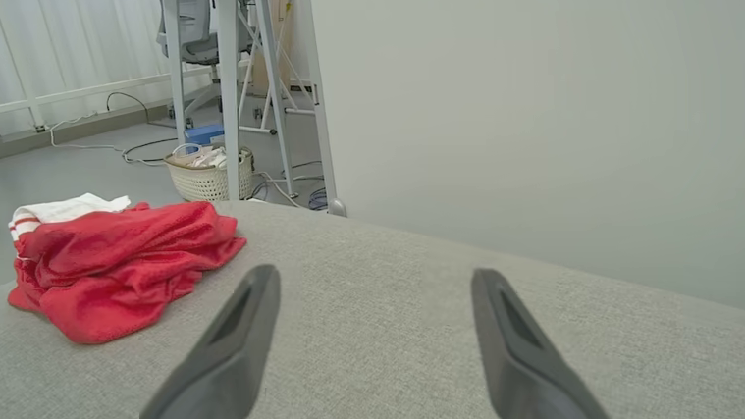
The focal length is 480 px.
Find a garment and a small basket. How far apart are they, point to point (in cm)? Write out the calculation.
Garment: pixel (108, 264), depth ~ 36.1 cm
Small basket: pixel (199, 183), depth ~ 160.4 cm
Offset across the image ~ 39.6 cm
Depth offset = 160.4 - 36.1 = 124.3 cm
Total distance = sqrt(offset across the image**2 + depth offset**2) = sqrt(39.6**2 + 124.3**2) = 130.5 cm
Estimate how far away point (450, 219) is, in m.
0.74
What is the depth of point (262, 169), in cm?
193.4
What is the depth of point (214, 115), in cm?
306.9
